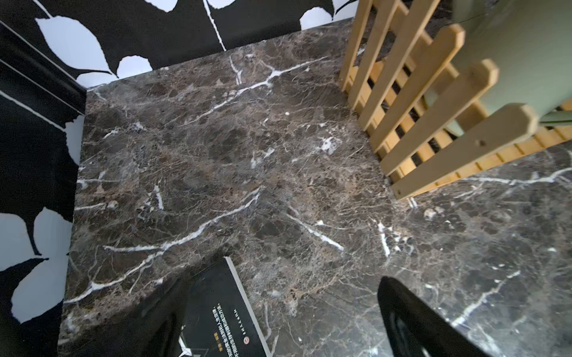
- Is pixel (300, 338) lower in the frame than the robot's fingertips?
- Yes.
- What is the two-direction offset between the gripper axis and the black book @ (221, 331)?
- 6.6 cm left, then 15.9 cm down.
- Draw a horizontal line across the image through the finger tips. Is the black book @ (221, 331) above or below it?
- Below.
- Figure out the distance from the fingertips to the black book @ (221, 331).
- 18.3 cm.
